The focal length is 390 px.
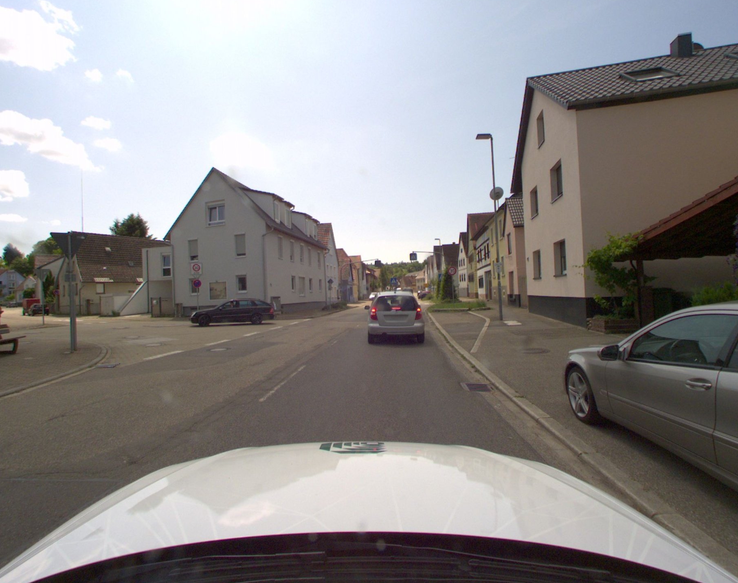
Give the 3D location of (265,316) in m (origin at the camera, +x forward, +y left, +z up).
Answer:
(21.38, 5.73, -1.37)

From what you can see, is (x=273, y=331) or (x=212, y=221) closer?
(x=273, y=331)

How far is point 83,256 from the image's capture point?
42772 millimetres

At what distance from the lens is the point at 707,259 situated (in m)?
12.0

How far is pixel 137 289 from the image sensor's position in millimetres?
45890

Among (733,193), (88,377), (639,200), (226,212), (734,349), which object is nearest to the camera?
(734,349)

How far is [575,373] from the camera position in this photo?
476cm

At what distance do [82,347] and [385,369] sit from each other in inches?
374

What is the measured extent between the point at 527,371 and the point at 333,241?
44403mm

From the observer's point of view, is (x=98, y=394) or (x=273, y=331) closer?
(x=98, y=394)

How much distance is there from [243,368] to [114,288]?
44426 millimetres

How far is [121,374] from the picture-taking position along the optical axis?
298 inches

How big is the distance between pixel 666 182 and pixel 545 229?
4921 mm

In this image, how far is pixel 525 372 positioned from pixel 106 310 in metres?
41.1

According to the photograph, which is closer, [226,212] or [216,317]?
[216,317]

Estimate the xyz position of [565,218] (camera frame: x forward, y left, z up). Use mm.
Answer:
(14158, -6762, 2518)

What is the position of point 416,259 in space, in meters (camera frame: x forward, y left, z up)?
(47.24, -5.41, 3.74)

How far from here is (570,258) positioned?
13856 millimetres

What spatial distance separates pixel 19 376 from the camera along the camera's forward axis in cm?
715

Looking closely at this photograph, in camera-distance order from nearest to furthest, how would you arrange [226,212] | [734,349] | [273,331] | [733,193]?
[734,349] < [733,193] < [273,331] < [226,212]

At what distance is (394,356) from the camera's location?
385 inches

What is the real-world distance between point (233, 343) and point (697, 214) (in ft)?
41.8

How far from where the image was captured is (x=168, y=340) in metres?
13.6
